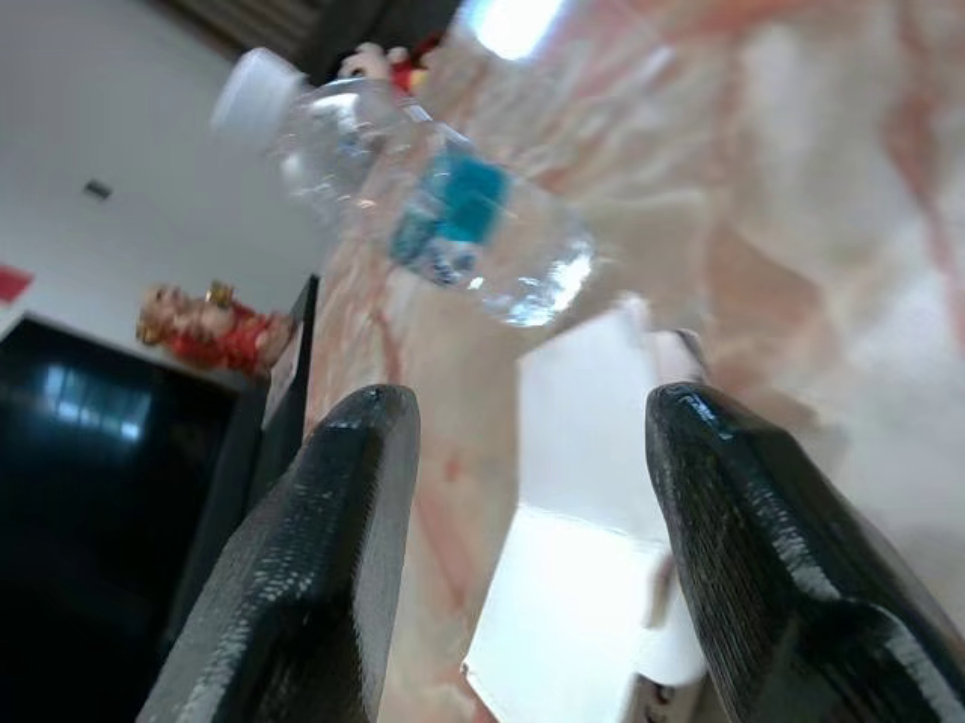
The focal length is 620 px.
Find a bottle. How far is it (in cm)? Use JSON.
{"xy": [356, 146], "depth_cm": 20.1}
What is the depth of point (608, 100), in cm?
29.1
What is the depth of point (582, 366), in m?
0.169
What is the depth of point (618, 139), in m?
0.265
